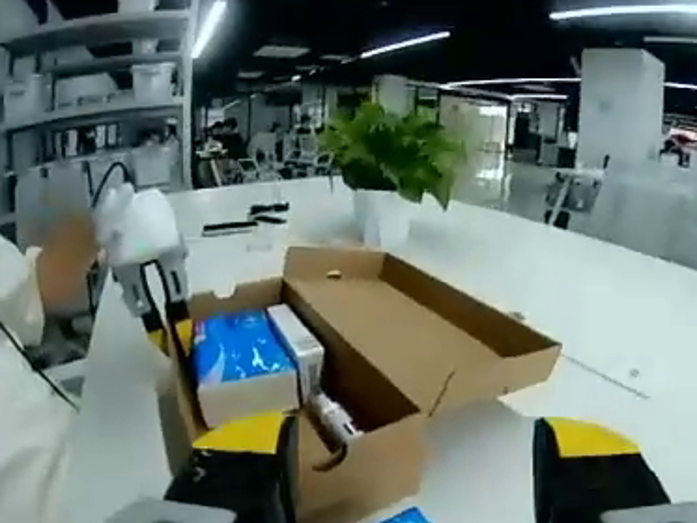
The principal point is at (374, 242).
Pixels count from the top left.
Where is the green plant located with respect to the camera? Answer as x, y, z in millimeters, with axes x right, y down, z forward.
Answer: -40, -205, 850
